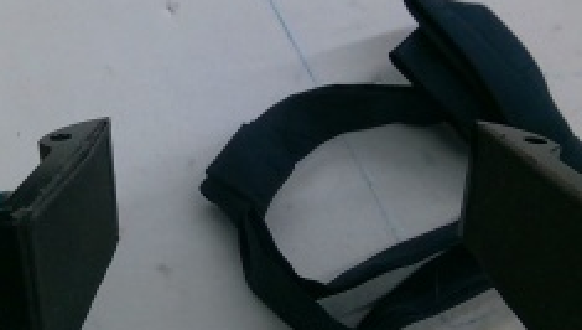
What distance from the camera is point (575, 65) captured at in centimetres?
17.9

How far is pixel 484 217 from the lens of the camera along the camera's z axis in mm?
99

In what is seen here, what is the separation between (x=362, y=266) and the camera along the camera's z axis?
13.8cm

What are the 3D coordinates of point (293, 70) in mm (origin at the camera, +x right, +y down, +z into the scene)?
(0, -30, 172)

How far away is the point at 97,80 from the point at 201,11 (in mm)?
43

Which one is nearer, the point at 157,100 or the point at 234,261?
the point at 234,261

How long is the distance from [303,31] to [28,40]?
0.093 metres

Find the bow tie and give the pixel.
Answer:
(404, 167)

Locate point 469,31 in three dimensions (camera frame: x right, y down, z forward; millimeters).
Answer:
(47, -36, 147)

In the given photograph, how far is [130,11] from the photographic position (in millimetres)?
179

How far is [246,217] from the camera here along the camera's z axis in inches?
5.37

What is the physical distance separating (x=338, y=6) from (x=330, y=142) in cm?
5.5

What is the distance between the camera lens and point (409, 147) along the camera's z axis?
16.1 cm

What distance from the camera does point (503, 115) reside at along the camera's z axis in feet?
0.467

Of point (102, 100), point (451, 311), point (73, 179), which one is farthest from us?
point (102, 100)

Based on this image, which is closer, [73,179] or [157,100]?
[73,179]

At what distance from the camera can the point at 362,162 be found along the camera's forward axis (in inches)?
6.23
